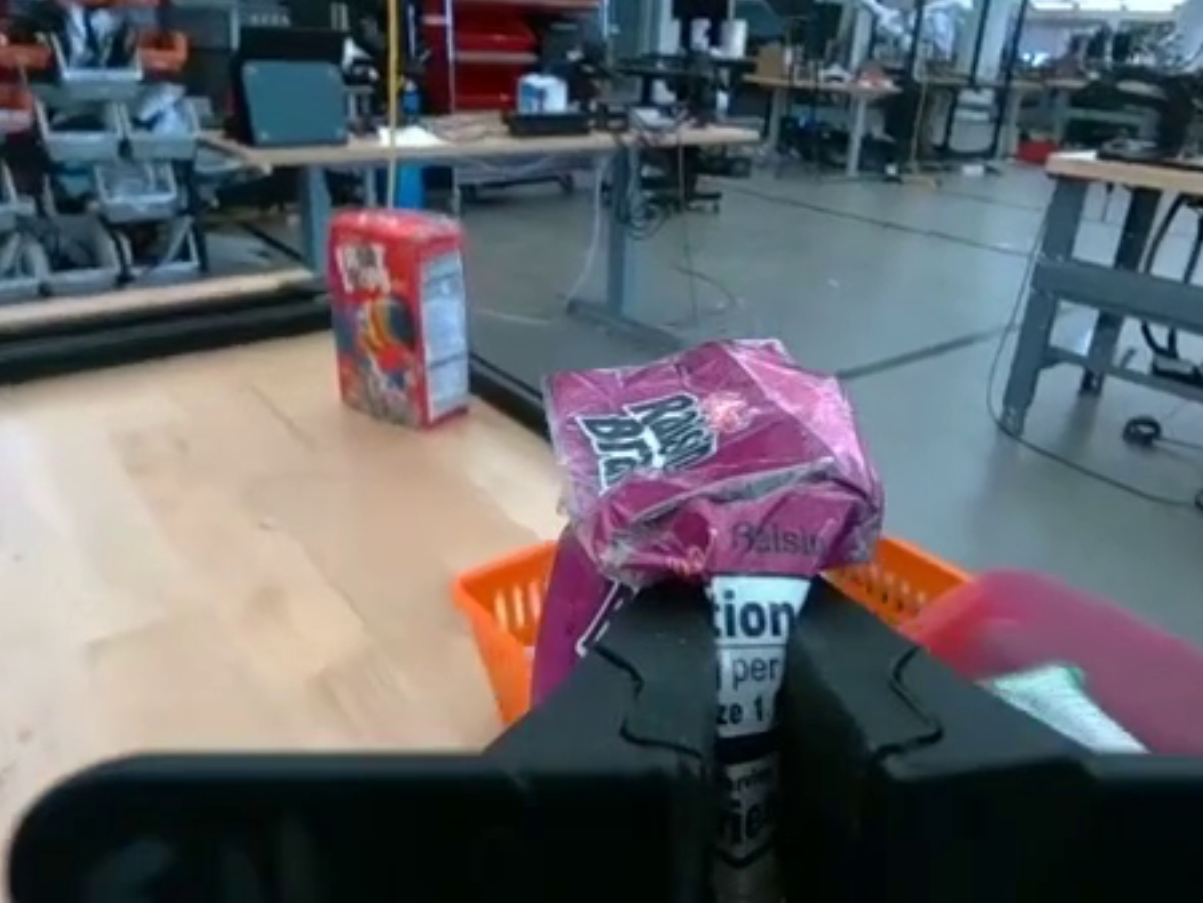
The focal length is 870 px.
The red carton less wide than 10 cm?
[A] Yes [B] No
[A]
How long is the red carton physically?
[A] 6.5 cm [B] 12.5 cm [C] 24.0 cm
[B]
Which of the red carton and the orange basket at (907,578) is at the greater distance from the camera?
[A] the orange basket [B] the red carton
[B]
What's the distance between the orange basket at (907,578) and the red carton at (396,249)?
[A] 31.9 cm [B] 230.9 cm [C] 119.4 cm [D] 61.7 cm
[A]
